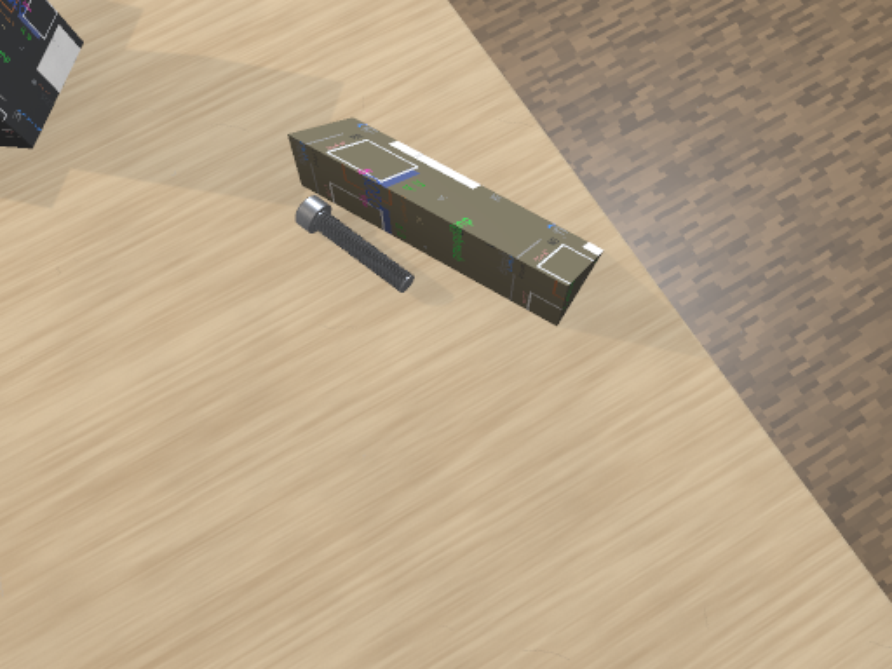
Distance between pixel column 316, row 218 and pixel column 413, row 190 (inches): 2
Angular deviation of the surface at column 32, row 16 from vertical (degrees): 16
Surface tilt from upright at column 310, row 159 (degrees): 0
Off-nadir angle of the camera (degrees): 21
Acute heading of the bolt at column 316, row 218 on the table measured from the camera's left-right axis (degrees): 39
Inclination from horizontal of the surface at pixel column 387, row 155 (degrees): 45
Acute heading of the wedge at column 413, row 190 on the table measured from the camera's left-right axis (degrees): 31
